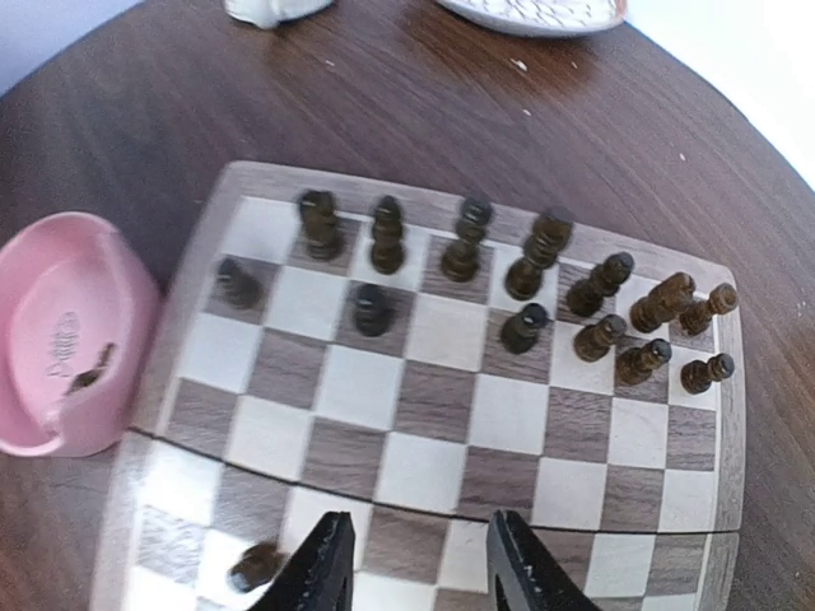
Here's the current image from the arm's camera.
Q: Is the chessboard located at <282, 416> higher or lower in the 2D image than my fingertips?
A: higher
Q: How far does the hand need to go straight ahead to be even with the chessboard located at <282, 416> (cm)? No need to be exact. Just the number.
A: 7
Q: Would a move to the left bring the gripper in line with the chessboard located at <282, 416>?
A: yep
